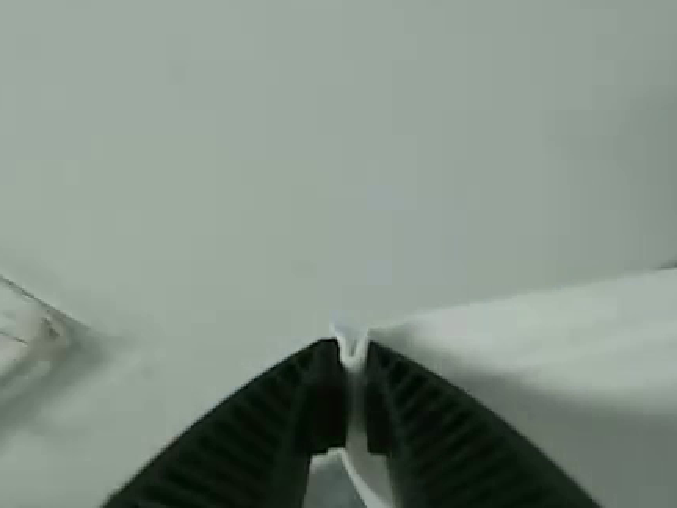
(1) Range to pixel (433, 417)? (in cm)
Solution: 11.1 centimetres
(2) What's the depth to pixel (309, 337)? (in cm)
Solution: 54.0 centimetres
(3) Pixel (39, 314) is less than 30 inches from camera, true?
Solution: yep
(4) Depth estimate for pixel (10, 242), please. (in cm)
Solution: 44.3 centimetres
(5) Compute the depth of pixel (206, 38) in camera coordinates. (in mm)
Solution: 382 millimetres
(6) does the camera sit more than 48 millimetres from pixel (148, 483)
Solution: yep
